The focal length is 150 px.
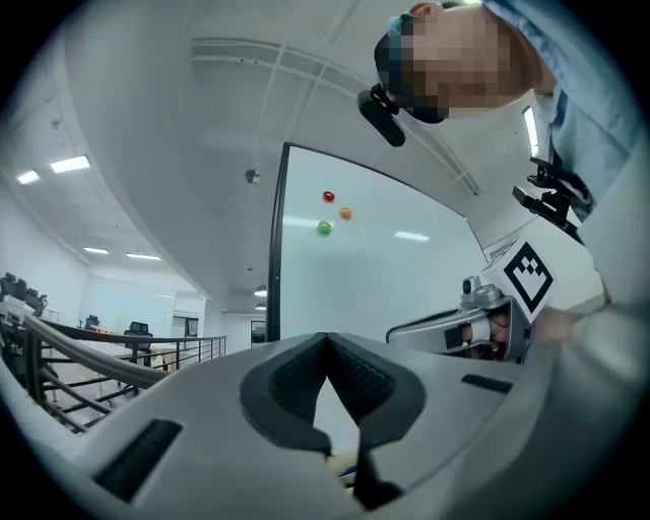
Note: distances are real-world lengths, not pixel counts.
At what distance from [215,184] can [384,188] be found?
2.960 metres

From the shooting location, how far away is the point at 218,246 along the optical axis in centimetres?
305.9

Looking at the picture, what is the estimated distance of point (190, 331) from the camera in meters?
3.176

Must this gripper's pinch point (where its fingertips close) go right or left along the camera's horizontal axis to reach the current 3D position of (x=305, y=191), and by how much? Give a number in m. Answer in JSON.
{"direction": "left", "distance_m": 0.056}

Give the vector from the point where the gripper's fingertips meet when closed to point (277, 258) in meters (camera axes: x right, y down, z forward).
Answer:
(-0.087, -0.057, 0.135)

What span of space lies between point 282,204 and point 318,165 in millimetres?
214

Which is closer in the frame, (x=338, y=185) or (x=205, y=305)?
(x=338, y=185)

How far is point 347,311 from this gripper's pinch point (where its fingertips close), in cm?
14.5

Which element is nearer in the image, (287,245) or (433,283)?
(287,245)

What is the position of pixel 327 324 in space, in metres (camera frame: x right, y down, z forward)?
(0.003, 0.099, 0.227)

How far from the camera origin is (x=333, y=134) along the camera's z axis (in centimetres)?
187.9

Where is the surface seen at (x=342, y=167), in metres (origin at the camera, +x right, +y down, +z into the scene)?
(0.056, -0.309, 0.455)

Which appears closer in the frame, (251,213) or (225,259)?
(251,213)

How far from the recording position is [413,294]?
32.3 centimetres

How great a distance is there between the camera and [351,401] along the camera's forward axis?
0.232 feet

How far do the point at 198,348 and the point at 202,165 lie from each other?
3906mm

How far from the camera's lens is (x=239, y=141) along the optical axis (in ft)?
5.559

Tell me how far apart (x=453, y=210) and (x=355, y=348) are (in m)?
1.092

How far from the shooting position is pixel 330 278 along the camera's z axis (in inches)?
10.41

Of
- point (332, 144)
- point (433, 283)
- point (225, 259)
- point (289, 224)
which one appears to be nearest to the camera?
point (289, 224)

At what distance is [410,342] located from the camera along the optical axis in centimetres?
13.2

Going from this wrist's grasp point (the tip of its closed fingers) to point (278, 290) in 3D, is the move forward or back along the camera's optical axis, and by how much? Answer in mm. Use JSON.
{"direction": "forward", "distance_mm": 114}

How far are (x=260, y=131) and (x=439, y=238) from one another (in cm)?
248.5

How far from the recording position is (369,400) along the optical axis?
2.31 inches

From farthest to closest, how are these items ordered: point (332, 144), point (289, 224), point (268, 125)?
point (332, 144) → point (268, 125) → point (289, 224)

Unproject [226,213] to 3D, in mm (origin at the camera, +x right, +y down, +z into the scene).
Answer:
(-2085, -997, 2837)

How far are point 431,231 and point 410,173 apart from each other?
9.231 feet
